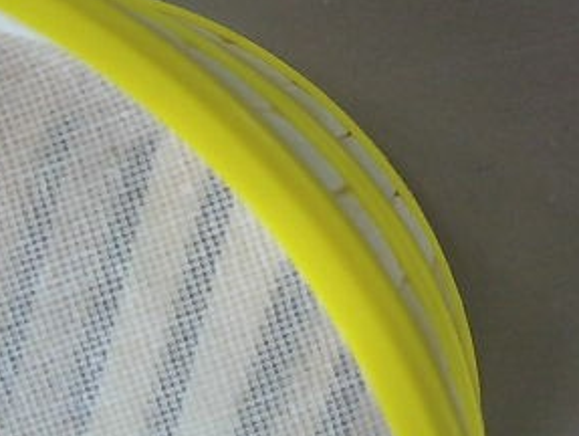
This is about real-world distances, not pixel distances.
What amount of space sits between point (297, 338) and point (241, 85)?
0.131 feet

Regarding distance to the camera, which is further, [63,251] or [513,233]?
[513,233]

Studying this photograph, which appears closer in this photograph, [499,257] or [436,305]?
[436,305]

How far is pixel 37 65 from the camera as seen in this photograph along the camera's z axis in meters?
0.149

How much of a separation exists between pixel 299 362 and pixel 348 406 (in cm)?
1.0

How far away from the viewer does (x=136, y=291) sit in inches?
6.06

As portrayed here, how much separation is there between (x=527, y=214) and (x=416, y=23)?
55 mm

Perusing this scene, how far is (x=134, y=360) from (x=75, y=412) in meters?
0.014

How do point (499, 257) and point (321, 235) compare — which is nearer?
point (321, 235)

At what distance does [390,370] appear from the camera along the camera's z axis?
0.366 ft

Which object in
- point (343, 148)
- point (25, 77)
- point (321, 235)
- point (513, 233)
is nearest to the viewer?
point (321, 235)

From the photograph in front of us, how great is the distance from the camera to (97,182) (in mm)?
152

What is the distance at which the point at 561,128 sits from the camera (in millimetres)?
225

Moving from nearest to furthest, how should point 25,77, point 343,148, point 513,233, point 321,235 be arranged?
point 321,235 < point 25,77 < point 343,148 < point 513,233

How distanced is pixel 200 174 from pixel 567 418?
0.135 m

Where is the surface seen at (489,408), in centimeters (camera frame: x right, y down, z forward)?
(5.1, 4.9, 23.6)

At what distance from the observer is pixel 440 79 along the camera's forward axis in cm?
22.9

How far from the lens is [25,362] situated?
0.159 meters

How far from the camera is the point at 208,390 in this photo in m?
0.153

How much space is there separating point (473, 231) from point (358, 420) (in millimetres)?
98

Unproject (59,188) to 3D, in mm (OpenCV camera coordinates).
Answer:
(-36, -5, 154)

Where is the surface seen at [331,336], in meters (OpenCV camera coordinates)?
(0.007, 0.018, 0.145)

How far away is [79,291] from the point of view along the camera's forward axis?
15.6 cm
